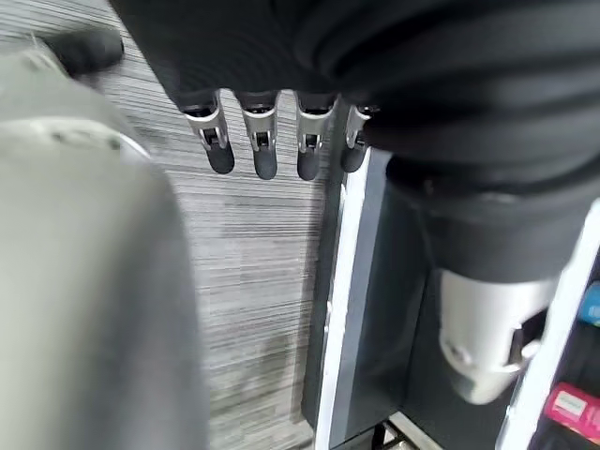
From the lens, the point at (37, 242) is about 10.8cm away.
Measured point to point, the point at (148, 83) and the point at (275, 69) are 60.2cm apart.
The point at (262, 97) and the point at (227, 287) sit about 64.8cm from each other.
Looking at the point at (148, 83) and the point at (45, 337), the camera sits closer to the point at (45, 337).
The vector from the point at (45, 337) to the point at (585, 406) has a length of 66.1cm.
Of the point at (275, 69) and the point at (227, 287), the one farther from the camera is the point at (227, 287).
